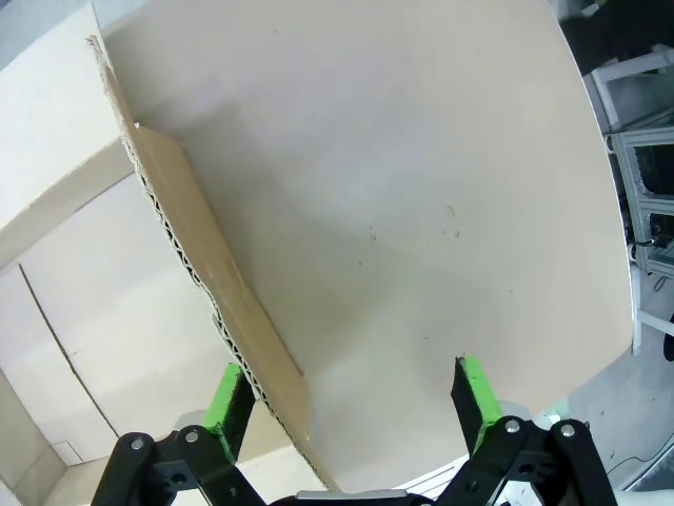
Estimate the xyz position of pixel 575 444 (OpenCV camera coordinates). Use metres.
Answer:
(0.064, 0.049, 0.080)

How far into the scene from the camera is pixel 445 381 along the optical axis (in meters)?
0.37

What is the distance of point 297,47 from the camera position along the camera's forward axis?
0.981 ft

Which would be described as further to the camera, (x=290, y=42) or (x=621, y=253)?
(x=621, y=253)

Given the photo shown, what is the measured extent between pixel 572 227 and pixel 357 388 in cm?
28.4

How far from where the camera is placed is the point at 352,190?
32.7 cm

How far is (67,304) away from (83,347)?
4.7 cm

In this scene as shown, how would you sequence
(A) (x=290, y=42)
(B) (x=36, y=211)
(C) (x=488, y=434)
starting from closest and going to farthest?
(C) (x=488, y=434), (B) (x=36, y=211), (A) (x=290, y=42)

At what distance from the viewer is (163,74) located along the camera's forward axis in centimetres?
29.0

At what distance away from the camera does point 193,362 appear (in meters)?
0.34

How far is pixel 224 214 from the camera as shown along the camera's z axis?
1.050 ft

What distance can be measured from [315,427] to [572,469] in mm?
329

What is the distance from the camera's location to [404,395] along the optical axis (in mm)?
371

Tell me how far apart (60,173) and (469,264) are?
0.35 meters

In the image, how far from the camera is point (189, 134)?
0.30 m

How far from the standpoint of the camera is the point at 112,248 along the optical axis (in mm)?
312

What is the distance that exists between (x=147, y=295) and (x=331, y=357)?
0.18 meters

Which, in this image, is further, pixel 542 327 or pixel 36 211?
pixel 542 327

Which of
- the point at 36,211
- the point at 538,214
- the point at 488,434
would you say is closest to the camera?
the point at 488,434

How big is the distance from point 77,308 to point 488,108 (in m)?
0.45

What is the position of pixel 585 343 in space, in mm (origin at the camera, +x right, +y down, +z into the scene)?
(300, 100, 388)

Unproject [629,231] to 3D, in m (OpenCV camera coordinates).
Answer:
(1.195, -0.120, 1.240)
